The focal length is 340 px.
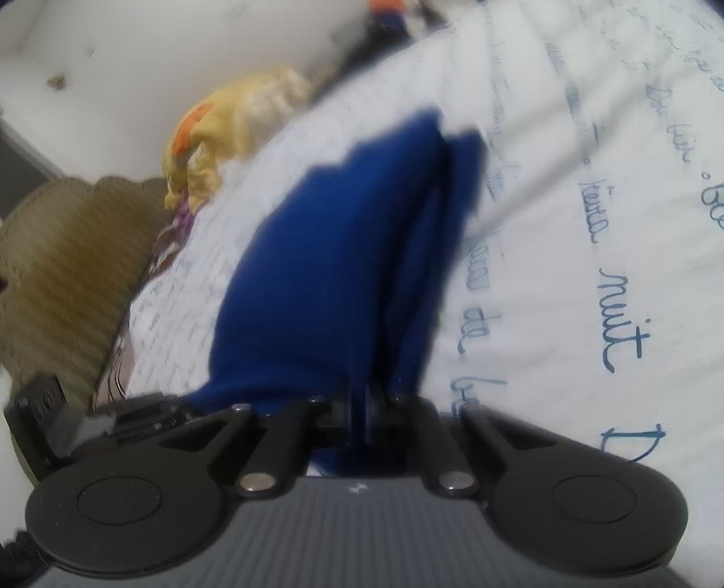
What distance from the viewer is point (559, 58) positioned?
20.9cm

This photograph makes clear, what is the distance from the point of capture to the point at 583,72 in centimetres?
18.1

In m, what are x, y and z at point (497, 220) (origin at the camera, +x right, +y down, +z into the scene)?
(0.076, -0.047, 0.175)

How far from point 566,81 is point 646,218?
16.2 centimetres

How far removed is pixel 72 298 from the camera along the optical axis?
1039 mm

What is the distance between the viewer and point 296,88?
780 mm

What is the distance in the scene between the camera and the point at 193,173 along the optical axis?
93.0 cm

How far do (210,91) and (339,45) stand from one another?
1.494 metres

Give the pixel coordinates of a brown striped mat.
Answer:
[68, 253]

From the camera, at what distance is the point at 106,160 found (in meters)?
1.728

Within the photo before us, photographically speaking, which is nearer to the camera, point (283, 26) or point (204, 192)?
point (204, 192)

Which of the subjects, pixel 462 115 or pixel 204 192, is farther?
pixel 204 192

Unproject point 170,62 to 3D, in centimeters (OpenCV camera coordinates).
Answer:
(-130.5, -166.0, 158.7)

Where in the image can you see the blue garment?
(326, 272)

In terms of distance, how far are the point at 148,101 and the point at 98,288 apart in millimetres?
1515

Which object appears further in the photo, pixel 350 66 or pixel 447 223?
pixel 350 66

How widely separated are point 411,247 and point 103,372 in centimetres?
134.1

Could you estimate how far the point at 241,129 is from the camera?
2.787 feet

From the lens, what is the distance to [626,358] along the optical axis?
98mm
